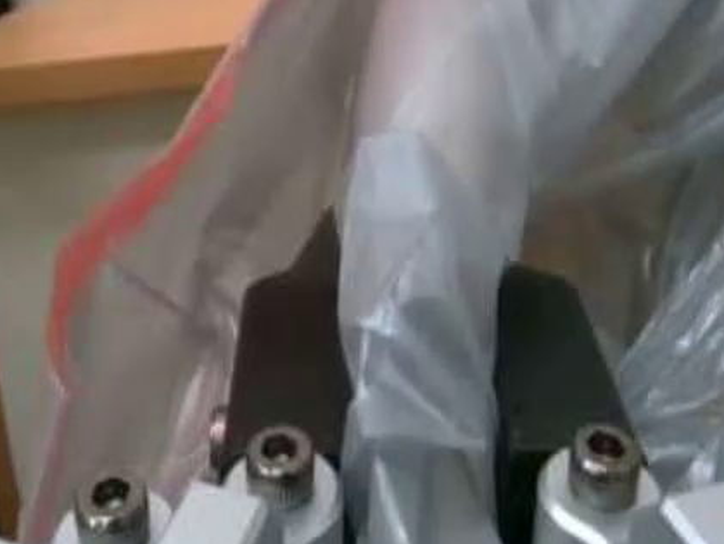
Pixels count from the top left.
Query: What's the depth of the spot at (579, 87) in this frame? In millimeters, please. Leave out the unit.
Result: 125
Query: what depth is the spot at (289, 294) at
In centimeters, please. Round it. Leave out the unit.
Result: 12
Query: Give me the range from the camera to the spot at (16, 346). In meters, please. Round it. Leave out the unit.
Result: 0.38
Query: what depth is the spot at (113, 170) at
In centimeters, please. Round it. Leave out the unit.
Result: 35
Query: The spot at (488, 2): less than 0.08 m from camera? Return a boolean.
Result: false
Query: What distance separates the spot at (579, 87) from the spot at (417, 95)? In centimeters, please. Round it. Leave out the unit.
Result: 3
